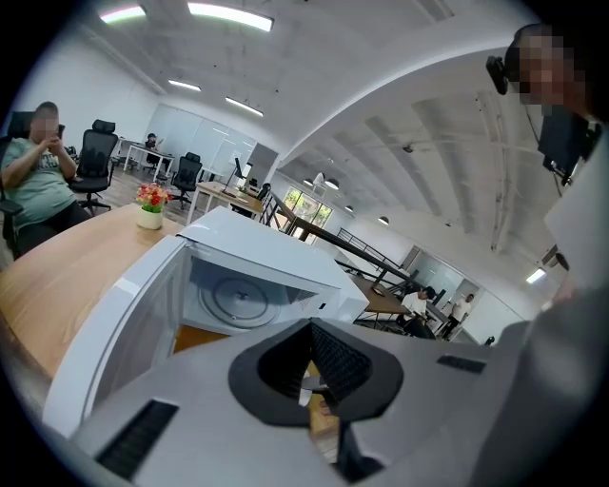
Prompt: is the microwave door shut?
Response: no, it's hanging open.

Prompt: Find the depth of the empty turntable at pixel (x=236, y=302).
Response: 0.39m

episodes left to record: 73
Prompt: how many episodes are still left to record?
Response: there are 73 episodes left to record.

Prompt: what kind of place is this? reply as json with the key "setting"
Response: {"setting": "office"}

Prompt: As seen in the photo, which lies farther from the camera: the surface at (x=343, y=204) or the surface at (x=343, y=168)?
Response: the surface at (x=343, y=204)

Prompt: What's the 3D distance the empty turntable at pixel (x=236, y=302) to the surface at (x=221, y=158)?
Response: 5.06m

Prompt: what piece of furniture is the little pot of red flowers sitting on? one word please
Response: table

